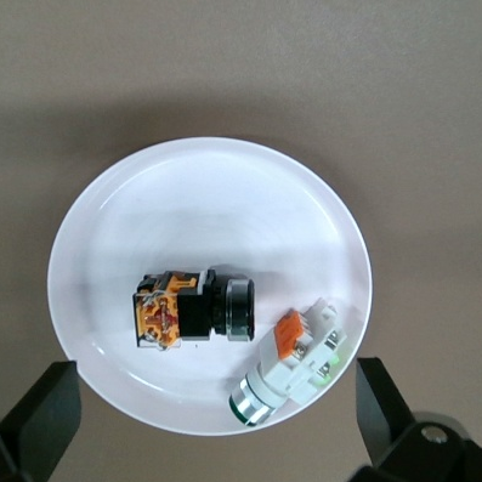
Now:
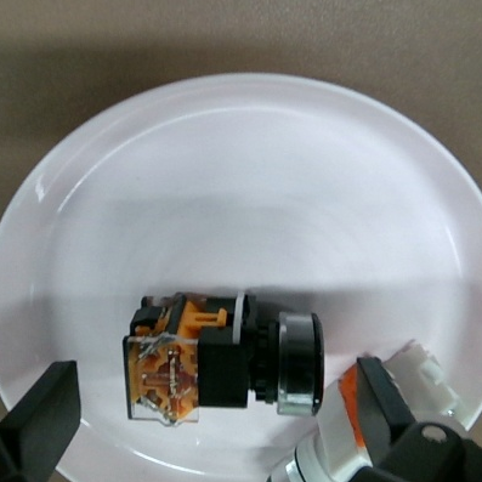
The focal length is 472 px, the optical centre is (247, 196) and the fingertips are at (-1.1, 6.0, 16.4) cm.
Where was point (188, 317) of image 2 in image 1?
[172, 283]
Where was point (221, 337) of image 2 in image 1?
[191, 291]
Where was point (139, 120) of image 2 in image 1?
[139, 165]
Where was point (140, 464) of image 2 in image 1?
[145, 388]
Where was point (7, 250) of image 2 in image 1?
[61, 249]
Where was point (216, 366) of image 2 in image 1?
[189, 310]
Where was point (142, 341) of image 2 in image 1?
[144, 296]
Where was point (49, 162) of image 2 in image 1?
[85, 193]
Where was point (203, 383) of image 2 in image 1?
[181, 321]
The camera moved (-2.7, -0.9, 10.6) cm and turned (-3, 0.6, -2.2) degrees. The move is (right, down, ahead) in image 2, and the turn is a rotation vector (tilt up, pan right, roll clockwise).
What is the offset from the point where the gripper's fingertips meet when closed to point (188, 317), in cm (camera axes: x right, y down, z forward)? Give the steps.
Same point in image 1: (172, 283)
Lens distortion: small
Corrected for the turn = (172, 283) rotated by (3, -0.6, 2.2) degrees = (165, 255)
Parallax in y = 255 - 317 = -62 px
Pixels from centre = 255 - 196 = 59 px
Depth = (focal length * move down - pixels from centre * move ahead) / parallax = (472 * (-0.9) - 59 * 10.6) / (-62) = (-424.8 - 625.4) / (-62) = -1050.2 / (-62) = 16.9 cm
Right of the camera = (x - centre x) * depth / focal length = (188 - 247) * 16.9 / 472 = -2.1 cm
Down from the camera = (y - centre y) * depth / focal length = (317 - 196) * 16.9 / 472 = 4.3 cm
From the fingertips = (right, down, depth) - fingertips = (-2.1, 4.3, 16.9) - (-1.1, 6.0, 16.4) = (-1.0, -1.7, 0.5) cm
Between the fingers? maybe
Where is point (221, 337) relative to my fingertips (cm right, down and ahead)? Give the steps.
Same point in image 1: (191, 291)
Lens distortion: small
Corrected for the turn = (191, 291) rotated by (3, -0.6, 2.2) degrees = (183, 263)
Parallax in y = 263 - 337 = -74 px
Pixels from centre = 263 - 196 = 67 px
Depth = (focal length * move down - pixels from centre * move ahead) / parallax = (472 * (-0.9) - 67 * 10.6) / (-74) = (-424.8 - 710.2) / (-74) = -1135 / (-74) = 15.3 cm
Right of the camera = (x - centre x) * depth / focal length = (221 - 247) * 15.3 / 472 = -0.8 cm
Down from the camera = (y - centre y) * depth / focal length = (337 - 196) * 15.3 / 472 = 4.6 cm
From the fingertips = (right, down, depth) - fingertips = (-0.8, 4.6, 15.3) - (-1.1, 6.0, 16.4) = (0.3, -1.4, -1.1) cm
Between the fingers? maybe
